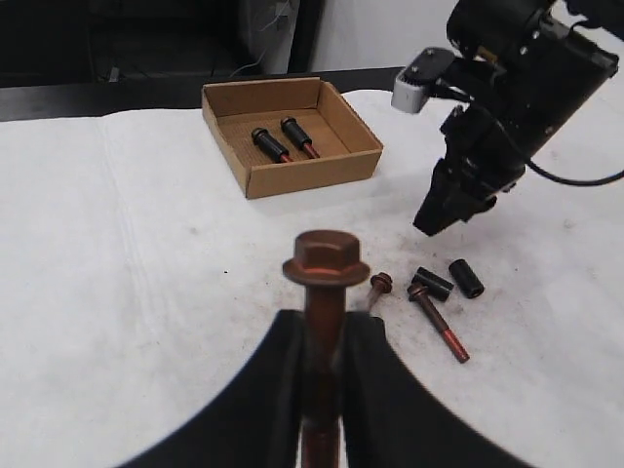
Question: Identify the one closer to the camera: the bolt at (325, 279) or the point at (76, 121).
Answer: The bolt at (325, 279)

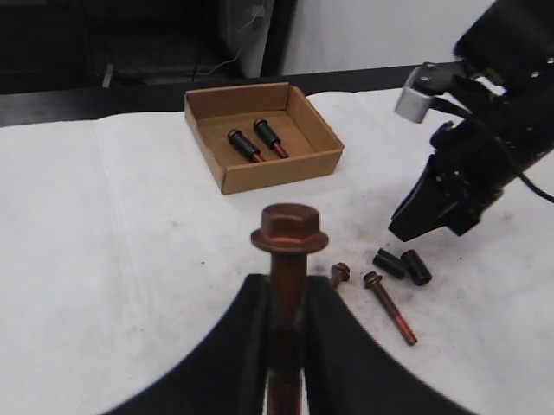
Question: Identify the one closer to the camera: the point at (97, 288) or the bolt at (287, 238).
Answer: The bolt at (287, 238)

